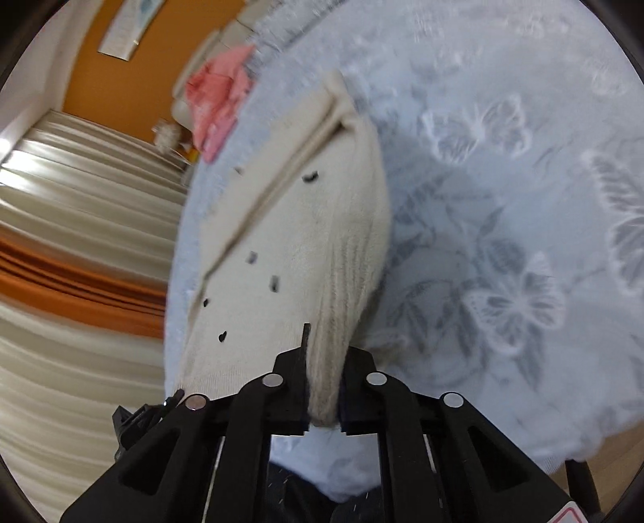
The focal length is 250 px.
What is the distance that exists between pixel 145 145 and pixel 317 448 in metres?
2.734

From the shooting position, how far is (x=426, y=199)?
19.8 cm

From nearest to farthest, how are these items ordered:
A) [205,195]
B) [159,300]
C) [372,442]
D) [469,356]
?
[469,356]
[372,442]
[205,195]
[159,300]

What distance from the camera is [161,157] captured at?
6.146 ft

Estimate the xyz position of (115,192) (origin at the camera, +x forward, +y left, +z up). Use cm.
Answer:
(136.5, 162.7, 61.1)

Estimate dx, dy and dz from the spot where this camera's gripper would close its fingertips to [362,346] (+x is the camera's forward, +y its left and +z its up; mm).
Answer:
(77, -32, -29)

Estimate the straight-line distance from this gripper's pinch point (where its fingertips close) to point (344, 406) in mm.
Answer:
56

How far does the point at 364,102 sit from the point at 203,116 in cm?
131.8

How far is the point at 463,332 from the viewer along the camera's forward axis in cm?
15.0

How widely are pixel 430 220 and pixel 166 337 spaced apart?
2.950 ft

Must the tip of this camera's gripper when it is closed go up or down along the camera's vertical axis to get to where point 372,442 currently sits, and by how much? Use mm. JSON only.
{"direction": "down", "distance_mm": 107}

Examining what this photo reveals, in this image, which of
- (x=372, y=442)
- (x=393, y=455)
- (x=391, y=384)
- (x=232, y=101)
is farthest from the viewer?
(x=232, y=101)

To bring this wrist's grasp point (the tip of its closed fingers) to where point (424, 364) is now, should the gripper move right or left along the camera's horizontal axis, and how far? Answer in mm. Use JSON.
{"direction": "right", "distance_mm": 73}

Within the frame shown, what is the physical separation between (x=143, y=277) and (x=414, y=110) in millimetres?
1746

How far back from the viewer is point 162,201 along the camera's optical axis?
1.701 m

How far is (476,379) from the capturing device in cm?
13.1

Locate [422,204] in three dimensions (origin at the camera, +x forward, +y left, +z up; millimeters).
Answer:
(200, -86, 57)

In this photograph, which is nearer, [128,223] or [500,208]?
[500,208]

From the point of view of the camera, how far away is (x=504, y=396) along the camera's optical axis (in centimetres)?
11.3

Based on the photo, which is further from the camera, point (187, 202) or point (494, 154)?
point (187, 202)

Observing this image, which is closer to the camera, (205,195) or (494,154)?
(494,154)

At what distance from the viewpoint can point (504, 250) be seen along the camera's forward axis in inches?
5.57

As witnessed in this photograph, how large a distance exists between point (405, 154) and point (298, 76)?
57.6 cm

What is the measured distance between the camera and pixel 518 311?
0.124 m

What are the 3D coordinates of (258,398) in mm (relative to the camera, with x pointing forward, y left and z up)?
(71, 21, -42)

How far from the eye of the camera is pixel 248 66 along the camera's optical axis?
0.996m

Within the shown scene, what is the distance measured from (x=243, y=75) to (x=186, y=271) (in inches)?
43.50
